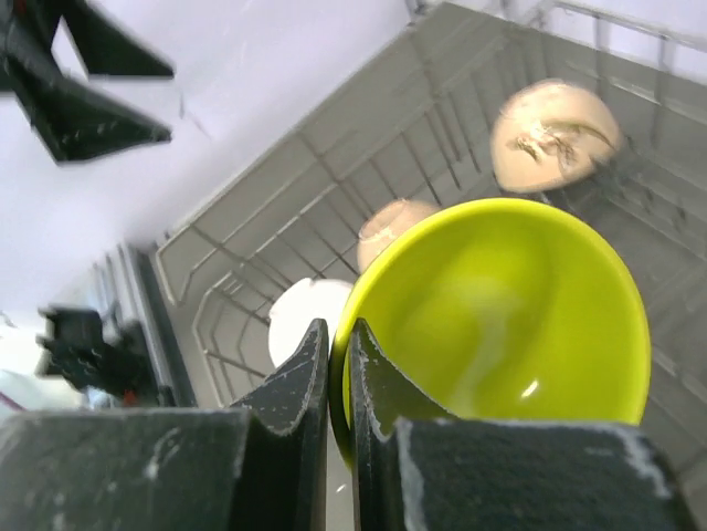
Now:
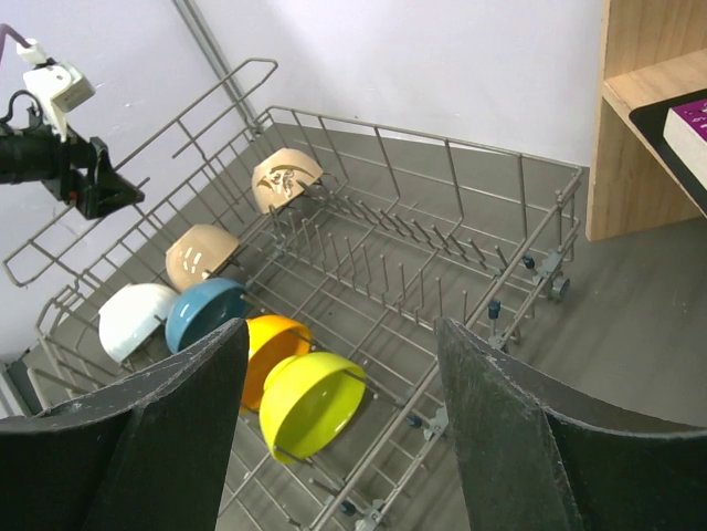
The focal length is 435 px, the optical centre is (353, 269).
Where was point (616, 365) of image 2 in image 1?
out of view
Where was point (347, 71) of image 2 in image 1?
out of view
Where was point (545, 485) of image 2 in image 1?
on the gripper
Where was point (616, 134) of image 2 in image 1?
out of view
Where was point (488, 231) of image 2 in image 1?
out of view
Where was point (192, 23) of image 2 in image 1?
out of view
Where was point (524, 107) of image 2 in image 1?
out of view
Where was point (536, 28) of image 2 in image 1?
out of view
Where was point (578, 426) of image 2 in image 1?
on the gripper
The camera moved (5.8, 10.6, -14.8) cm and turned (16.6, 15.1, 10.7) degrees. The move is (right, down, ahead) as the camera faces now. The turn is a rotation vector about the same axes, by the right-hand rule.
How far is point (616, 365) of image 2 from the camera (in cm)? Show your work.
In image 1: out of view, so can't triangulate
Estimated depth ≈ 42.0 cm
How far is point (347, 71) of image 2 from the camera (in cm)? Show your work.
In image 1: out of view, so can't triangulate
Estimated depth ≈ 76.9 cm
